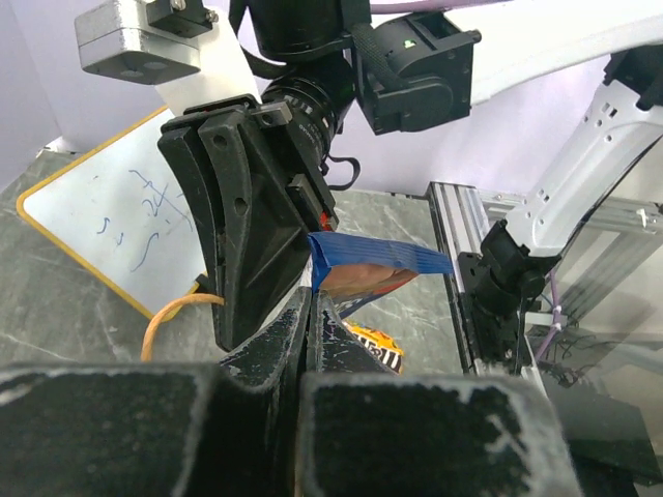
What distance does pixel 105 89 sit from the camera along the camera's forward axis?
2.254 feet

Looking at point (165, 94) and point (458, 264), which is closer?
point (165, 94)

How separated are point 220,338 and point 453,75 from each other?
0.219 metres

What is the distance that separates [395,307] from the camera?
58.7 centimetres

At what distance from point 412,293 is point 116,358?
0.404m

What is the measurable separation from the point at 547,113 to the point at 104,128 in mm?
797

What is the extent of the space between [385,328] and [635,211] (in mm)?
672

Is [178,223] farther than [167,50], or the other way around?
[178,223]

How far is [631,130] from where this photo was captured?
361 mm

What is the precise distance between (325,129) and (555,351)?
1.057 m

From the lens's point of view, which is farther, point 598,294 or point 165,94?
point 598,294

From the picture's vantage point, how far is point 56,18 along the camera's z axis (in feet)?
1.993

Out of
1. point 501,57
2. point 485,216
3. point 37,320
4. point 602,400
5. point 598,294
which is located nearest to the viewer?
point 501,57

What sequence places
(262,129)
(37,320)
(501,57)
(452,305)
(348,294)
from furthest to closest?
1. (452,305)
2. (37,320)
3. (501,57)
4. (262,129)
5. (348,294)

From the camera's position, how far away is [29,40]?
0.634 metres

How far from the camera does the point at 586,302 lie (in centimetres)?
110.2

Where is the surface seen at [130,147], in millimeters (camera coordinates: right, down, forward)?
(-270, -140, 543)

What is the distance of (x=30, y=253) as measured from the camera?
1.842 feet

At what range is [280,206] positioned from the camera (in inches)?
8.99

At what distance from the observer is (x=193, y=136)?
0.208 meters

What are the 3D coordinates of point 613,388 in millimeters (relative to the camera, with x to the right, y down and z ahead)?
(680, 331, 963)

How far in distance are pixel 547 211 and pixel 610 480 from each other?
2.458ft

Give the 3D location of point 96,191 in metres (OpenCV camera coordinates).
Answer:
(-0.286, -0.074, 0.493)
